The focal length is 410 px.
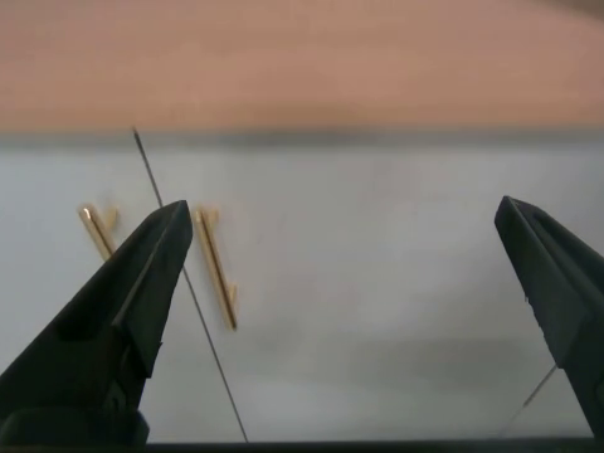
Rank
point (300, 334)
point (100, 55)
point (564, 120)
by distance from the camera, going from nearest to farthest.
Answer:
point (564, 120)
point (100, 55)
point (300, 334)

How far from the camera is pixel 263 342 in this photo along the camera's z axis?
452 millimetres

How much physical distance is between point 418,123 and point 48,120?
22.1cm

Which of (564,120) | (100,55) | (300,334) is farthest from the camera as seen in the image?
(300,334)

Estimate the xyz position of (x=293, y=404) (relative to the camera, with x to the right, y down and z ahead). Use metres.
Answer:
(-0.011, 0.259, 0.594)

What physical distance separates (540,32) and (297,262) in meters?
0.275

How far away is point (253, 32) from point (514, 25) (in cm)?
22.0

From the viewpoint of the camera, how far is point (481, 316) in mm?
408

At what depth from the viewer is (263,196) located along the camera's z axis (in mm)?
294

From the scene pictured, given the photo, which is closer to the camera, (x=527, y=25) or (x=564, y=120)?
(x=564, y=120)

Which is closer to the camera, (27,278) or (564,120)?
(564,120)

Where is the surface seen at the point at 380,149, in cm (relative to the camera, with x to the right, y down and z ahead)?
(5.1, -5.0, 26.2)

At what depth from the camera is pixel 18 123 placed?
0.250 m

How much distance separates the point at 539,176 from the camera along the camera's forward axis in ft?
0.908

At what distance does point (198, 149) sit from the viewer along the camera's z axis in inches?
10.44

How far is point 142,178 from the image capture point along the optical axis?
0.285 meters

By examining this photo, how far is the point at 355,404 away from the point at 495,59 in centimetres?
49.2

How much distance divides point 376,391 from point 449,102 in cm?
43.8

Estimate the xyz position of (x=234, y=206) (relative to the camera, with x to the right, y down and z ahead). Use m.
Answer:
(-0.048, -0.015, 0.302)

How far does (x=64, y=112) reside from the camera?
0.808 feet

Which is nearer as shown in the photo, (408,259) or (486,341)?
(408,259)

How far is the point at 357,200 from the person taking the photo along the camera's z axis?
0.296 m

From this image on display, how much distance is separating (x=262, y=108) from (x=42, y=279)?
27.5cm
